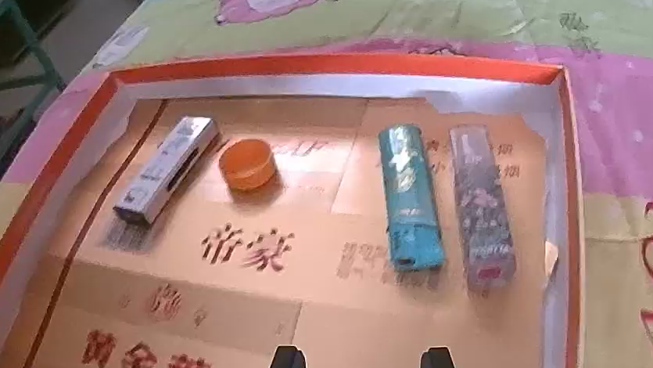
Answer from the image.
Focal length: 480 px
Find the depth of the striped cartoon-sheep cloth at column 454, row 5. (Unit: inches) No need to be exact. 13 inches
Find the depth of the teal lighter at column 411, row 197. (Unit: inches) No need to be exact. 8 inches
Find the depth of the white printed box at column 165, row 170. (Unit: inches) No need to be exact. 10 inches
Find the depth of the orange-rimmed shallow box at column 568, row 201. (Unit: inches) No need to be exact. 8 inches
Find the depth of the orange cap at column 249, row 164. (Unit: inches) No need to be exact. 10 inches
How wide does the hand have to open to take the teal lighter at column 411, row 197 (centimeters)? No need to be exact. 2 centimeters
